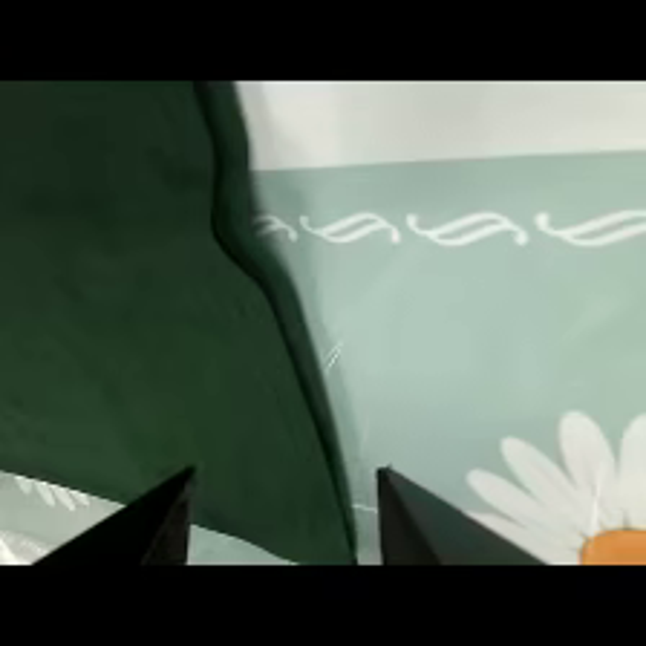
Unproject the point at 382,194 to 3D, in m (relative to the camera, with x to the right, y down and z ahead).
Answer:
(0.028, -0.046, 0.184)

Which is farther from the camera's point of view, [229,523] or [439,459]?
[229,523]

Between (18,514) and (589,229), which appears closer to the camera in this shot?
(589,229)

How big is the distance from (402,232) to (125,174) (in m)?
0.098

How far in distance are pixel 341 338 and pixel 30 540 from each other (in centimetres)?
31.1

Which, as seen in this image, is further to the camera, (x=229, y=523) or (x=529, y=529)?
(x=229, y=523)

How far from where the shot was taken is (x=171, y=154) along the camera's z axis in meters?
0.210

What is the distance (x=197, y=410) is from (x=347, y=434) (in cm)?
6.9

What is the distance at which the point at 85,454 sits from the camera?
34.1 cm

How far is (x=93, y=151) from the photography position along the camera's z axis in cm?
22.5

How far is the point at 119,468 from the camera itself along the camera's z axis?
1.090ft

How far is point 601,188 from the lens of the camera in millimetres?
156

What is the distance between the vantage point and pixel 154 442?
0.304 metres

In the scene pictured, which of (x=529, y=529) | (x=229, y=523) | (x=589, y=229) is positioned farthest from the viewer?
(x=229, y=523)

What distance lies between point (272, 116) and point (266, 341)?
0.078 meters

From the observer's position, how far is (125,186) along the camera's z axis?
0.745 ft

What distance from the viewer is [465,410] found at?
20.9cm

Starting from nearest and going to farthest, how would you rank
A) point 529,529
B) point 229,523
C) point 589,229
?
point 589,229, point 529,529, point 229,523

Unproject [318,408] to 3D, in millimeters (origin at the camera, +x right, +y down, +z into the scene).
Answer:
(14, 18, 240)

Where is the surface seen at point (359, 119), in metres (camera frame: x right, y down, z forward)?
(0.021, -0.064, 0.175)

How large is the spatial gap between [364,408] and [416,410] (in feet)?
0.062

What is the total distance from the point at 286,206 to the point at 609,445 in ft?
0.386

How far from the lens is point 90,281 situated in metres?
0.263
